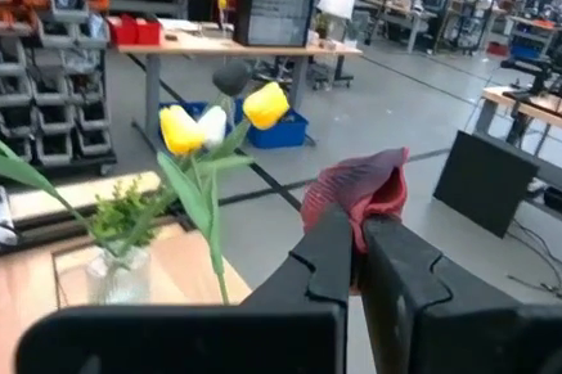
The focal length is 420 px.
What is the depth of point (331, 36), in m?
3.216
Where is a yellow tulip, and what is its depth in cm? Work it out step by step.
Pixel: (265, 108)
Opposite edges: (248, 119), (285, 94)
Span in the image = sqrt((285 - 248)**2 + (119 - 94)**2) = 45 px
Real span ~ 4.5 cm
Distance from the camera = focal length * real span / span in the image = 420 * 4.5 / 45 = 42.0 cm
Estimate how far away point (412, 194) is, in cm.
291.0
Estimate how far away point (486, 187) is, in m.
2.589
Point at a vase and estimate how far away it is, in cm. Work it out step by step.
Pixel: (117, 274)
Opposite edges: (86, 275), (148, 275)
Span in the image = 148 - 86 = 62 px
Real span ~ 6.6 cm
Distance from the camera = focal length * real span / span in the image = 420 * 6.6 / 62 = 44.7 cm
